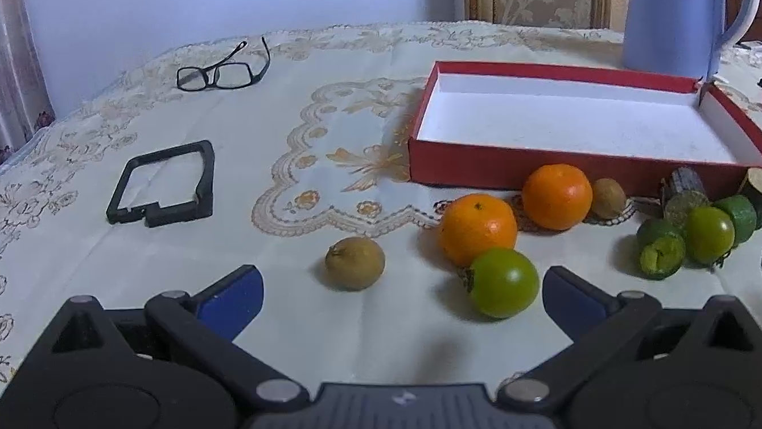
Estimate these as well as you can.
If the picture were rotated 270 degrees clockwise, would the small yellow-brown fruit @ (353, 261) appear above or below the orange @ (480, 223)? Below.
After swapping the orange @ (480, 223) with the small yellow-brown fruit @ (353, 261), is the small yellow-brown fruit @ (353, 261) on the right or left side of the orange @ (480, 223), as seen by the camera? Right.
